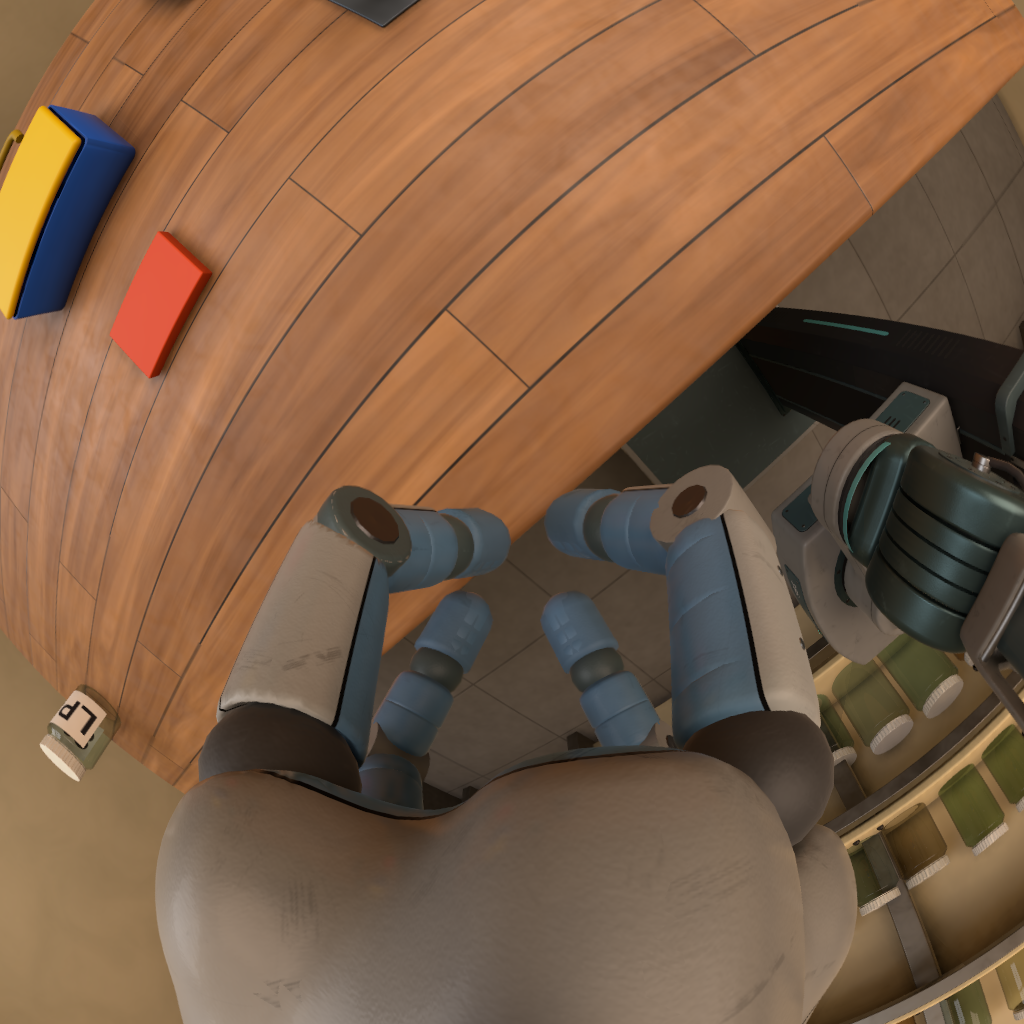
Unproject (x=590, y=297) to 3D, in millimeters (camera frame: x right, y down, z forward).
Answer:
(65, -178, 339)

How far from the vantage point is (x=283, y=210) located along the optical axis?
298 millimetres

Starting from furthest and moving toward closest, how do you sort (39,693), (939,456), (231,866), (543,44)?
(39,693) → (543,44) → (939,456) → (231,866)

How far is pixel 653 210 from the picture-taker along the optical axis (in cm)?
30.3

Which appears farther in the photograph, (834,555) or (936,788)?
(936,788)

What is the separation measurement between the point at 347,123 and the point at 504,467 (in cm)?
35.4

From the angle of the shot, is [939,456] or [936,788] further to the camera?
[936,788]

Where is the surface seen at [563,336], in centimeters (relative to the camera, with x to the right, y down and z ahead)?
(4.3, -14.7, 35.4)

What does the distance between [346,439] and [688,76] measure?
0.47 m

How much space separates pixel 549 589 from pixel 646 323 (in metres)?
1.16

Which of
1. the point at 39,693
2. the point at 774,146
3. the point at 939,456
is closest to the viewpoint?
the point at 939,456

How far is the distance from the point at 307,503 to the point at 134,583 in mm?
359

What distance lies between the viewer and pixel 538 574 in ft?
4.62

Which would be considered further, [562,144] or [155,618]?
[155,618]

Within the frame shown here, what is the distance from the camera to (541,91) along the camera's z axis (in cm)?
25.6

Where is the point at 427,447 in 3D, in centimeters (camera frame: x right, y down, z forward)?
(-7.6, -5.8, 39.8)

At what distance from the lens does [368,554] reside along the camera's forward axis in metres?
0.08

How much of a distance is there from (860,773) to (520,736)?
1.36 metres

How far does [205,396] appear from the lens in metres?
0.37

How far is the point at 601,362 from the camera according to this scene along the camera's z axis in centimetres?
36.3

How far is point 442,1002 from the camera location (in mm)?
17

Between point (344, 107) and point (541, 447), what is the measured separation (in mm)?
369

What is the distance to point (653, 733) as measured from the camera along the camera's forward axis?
12.1 cm
